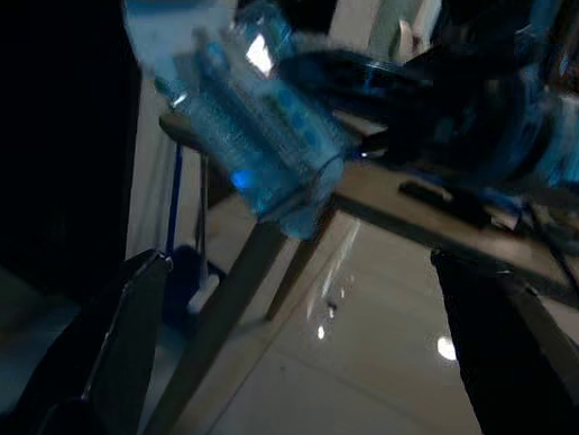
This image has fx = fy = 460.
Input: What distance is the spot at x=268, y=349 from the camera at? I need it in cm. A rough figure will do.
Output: 116
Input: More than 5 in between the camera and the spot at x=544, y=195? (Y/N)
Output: Y
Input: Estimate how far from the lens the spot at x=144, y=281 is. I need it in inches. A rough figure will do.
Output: 4
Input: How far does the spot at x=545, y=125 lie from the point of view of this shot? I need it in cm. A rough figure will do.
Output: 23
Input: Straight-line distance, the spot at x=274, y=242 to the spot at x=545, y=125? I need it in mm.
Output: 346
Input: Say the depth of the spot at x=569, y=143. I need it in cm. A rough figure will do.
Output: 24
